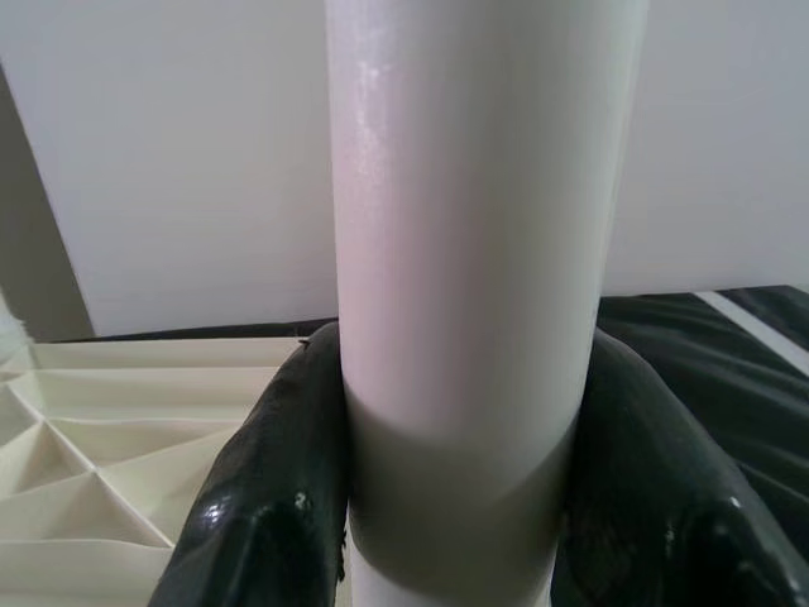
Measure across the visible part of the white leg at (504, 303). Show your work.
Physical span ≈ 3.2 cm
Edges: (340, 303), (596, 303)
Span in pixels = 596 - 340 = 256 px
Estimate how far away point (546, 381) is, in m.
0.06
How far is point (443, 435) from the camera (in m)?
0.06
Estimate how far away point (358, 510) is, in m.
0.07
